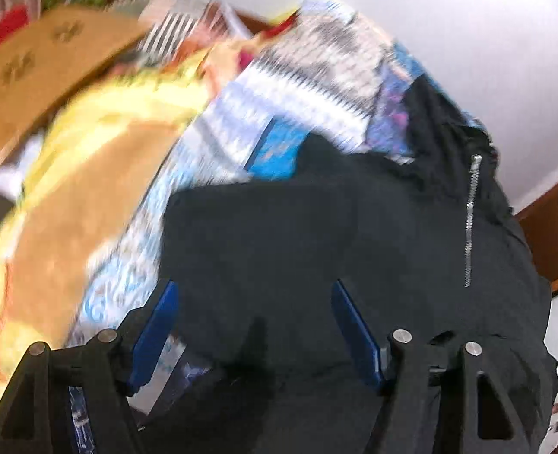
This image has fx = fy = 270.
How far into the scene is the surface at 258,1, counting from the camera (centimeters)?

75.4 cm

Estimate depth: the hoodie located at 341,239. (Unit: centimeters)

24.6 cm

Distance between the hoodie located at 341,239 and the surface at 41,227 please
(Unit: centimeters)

26.0 cm

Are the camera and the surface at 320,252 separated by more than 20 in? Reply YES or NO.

NO

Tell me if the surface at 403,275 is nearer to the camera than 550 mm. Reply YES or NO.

YES

